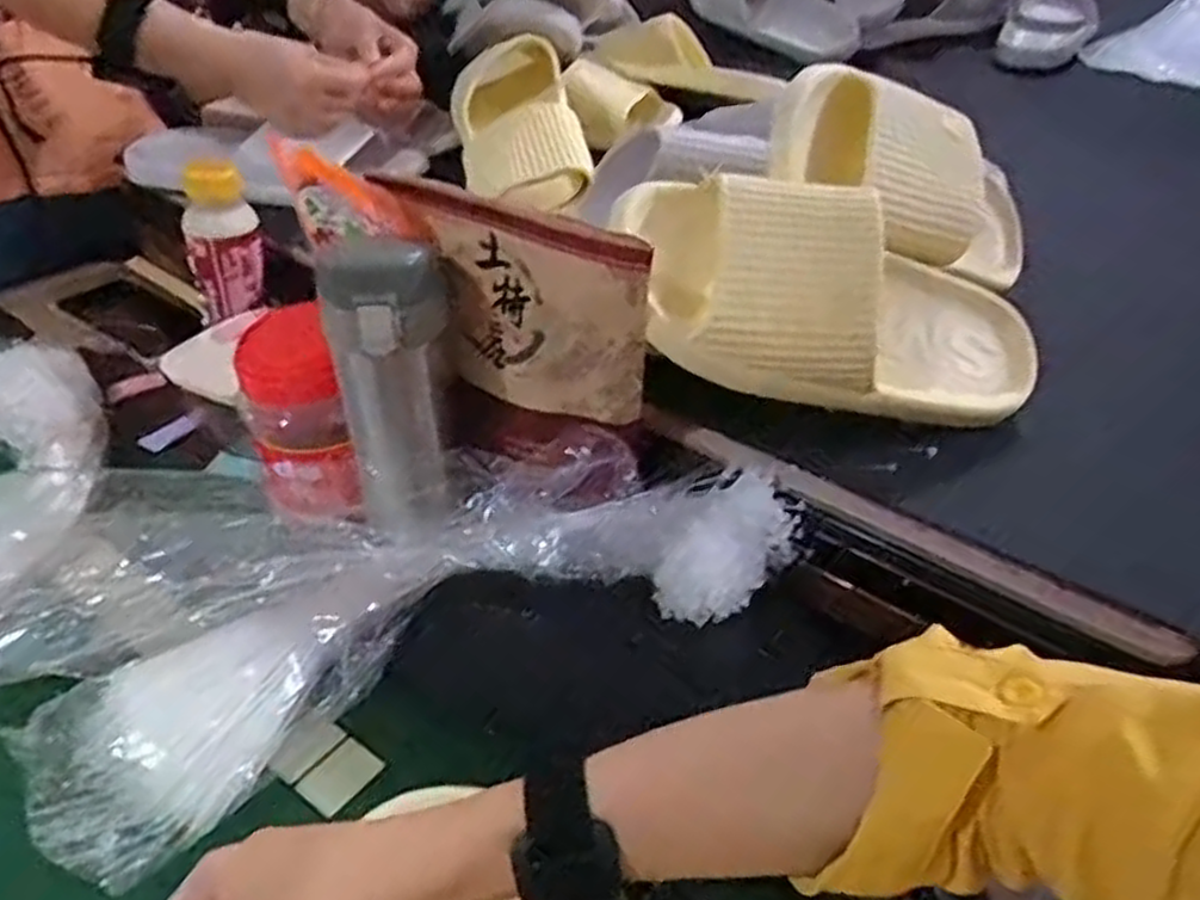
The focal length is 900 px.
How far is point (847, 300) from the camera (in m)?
0.455
